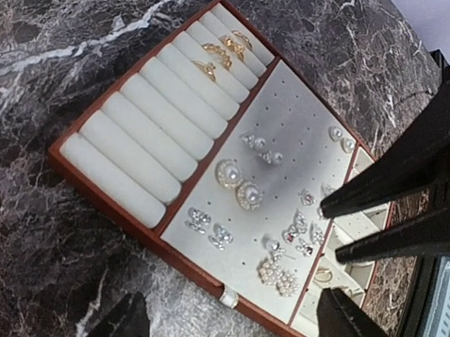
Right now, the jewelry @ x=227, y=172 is 80 mm from the gripper tips.
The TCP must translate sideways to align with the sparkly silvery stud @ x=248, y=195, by 8 mm to the right.
